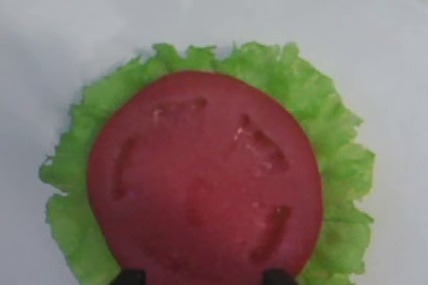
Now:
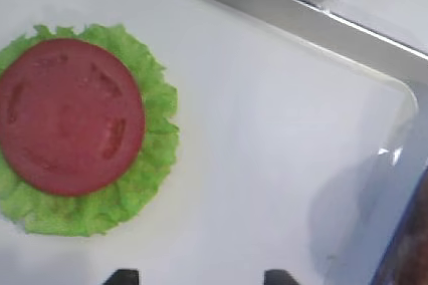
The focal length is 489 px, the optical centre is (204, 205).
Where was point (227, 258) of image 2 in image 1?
out of view
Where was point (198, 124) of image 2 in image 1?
[393, 193]
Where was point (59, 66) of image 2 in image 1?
[193, 116]
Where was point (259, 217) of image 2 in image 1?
out of view
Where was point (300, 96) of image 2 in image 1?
out of view
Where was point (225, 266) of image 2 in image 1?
out of view
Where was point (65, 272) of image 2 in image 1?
out of view
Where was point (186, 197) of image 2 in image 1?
out of view
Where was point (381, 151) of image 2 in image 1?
out of view
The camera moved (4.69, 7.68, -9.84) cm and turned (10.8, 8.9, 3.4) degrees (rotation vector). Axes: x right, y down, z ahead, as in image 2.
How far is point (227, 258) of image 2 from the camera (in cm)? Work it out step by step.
In image 1: out of view, so can't triangulate
Depth ~ 29.5 cm
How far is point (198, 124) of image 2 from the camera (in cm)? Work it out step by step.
In image 1: (393, 193)
Lens distortion: small
With the camera's turn undone = (393, 193) rotated by (-10.8, -8.9, -3.4) degrees = (313, 276)
Disparity in y = 276 - 124 = 152 px
Pixels from centre = 276 - 205 = 71 px
Depth = (focal length * move down - pixels from centre * move ahead) / disparity = (489 * 7.68 - 71 * (-9.84)) / 152 = (3755.52 - (-698.64)) / 152 = 4454.16 / 152 = 29.3 cm
